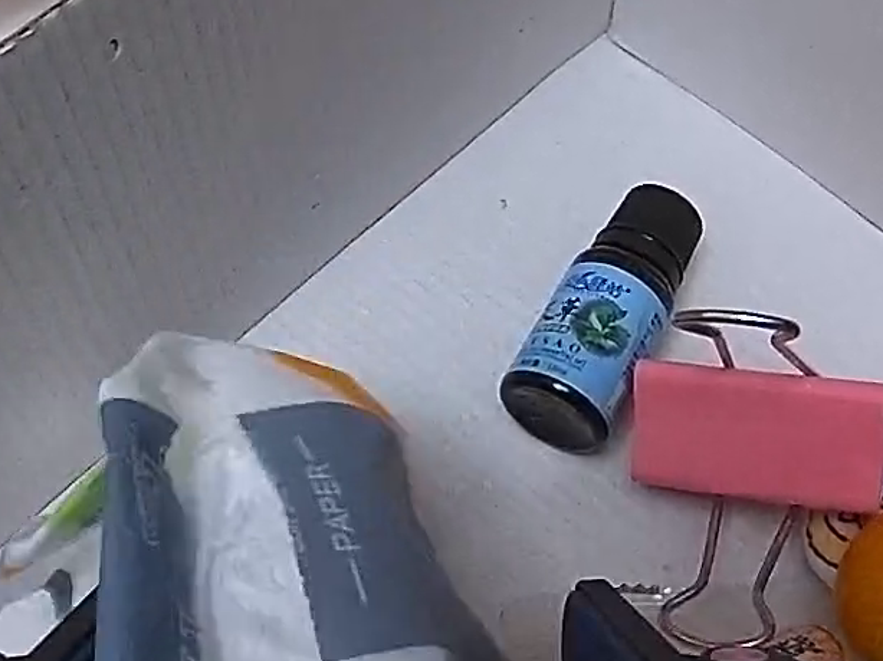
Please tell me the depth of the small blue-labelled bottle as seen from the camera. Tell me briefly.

Depth: 21.3 cm.

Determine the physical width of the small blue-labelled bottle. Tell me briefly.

Something like 2.2 cm.

